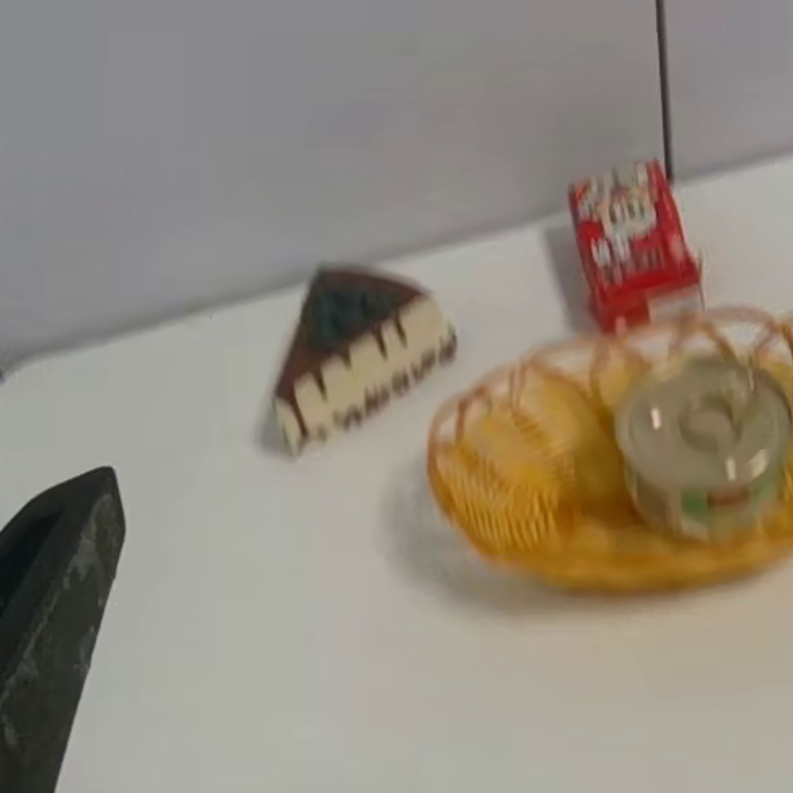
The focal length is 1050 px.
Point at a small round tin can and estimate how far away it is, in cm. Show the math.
Pixel: (705, 422)
Edges: (615, 423), (782, 467)
Size in the image = sqrt((782 - 615)^2 + (467 - 423)^2) = 173 px
Real size ≈ 6.4 cm
Depth = focal length * real size / size in the image = 1050 * 6.4 / 173 = 38.8 cm
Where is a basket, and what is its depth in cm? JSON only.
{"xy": [525, 460], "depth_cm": 43.6}
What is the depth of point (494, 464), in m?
0.433
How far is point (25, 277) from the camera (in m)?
0.575
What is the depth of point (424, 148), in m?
0.549
